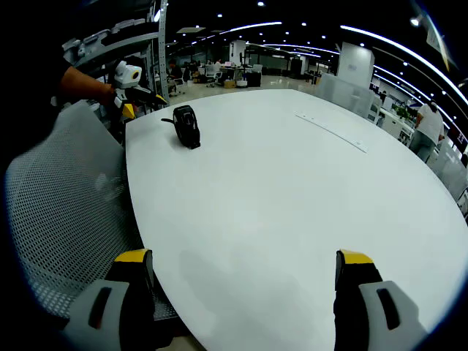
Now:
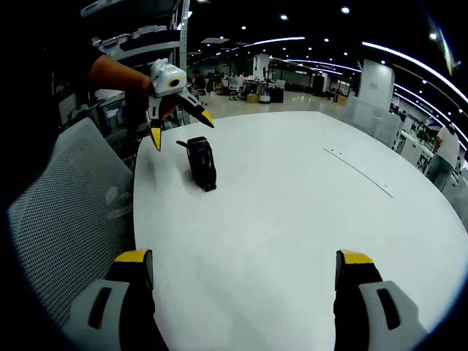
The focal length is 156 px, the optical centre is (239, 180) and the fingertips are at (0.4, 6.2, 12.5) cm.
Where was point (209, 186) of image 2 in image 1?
[195, 144]
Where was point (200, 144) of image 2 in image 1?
[185, 109]
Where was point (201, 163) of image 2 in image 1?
[186, 124]
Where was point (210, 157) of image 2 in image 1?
[194, 119]
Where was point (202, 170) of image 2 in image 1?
[187, 132]
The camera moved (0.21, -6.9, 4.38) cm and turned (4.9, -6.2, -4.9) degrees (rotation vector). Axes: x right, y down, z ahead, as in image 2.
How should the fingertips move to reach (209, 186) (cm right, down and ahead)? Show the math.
Match in image 1: (195, 144)
Lens distortion: too large to triangulate
Depth by eye: about 30.8 cm
Right of the camera = (x - centre x) * depth / focal length = (209 - 239) * 30.8 / 156 = -5.9 cm
Down from the camera = (y - centre y) * depth / focal length = (186 - 180) * 30.8 / 156 = 1.2 cm
From the fingertips = (right, down, depth) - fingertips = (-5.9, 1.2, 30.8) - (0.4, 6.2, 12.5) = (-6.3, -5.0, 18.3) cm
Between the fingers? no
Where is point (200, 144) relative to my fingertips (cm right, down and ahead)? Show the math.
Match in image 1: (185, 109)
Lens distortion: too large to triangulate
Depth by eye: about 29.3 cm
Right of the camera: about -7.6 cm
Down from the camera: about -7.0 cm
From the fingertips = (right, down, depth) - fingertips = (-7.6, -7.0, 29.3) - (0.4, 6.2, 12.5) = (-8.0, -13.2, 16.8) cm
Between the fingers? no
